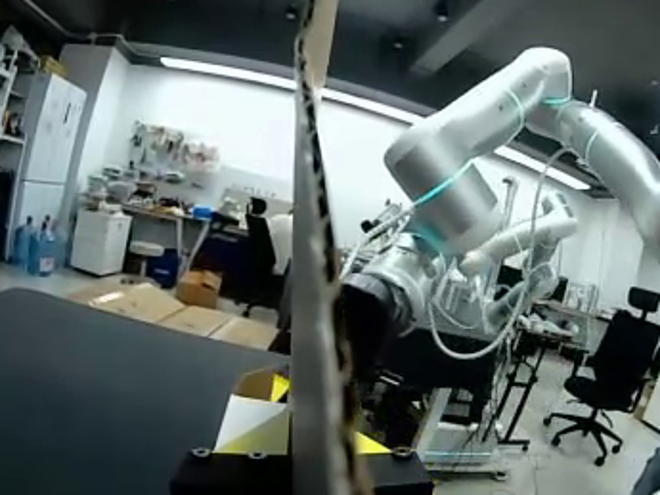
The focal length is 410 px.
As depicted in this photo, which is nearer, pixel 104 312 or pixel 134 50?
pixel 104 312

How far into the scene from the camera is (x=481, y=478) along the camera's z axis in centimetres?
167.0

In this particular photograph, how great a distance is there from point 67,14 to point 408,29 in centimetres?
391.4

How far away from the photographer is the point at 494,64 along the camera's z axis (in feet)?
13.885

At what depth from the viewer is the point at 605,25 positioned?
256.9cm

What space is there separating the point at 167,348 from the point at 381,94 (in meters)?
4.524

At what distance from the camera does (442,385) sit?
1.292 m

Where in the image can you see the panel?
(318,301)

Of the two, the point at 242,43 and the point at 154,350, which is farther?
the point at 242,43

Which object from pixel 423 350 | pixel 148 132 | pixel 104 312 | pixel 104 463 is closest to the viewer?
pixel 104 463

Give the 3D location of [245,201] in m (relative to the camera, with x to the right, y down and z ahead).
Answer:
(-0.999, -0.555, 4.741)

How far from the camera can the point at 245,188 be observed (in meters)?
4.856

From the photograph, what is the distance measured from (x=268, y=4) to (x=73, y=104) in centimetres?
248.6

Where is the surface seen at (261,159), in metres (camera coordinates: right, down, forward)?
(-0.840, -1.096, 4.877)

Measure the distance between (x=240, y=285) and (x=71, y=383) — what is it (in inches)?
149.63

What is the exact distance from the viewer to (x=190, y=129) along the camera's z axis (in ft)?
15.613

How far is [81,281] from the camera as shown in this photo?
10.518ft

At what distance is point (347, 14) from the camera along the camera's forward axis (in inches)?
157.22
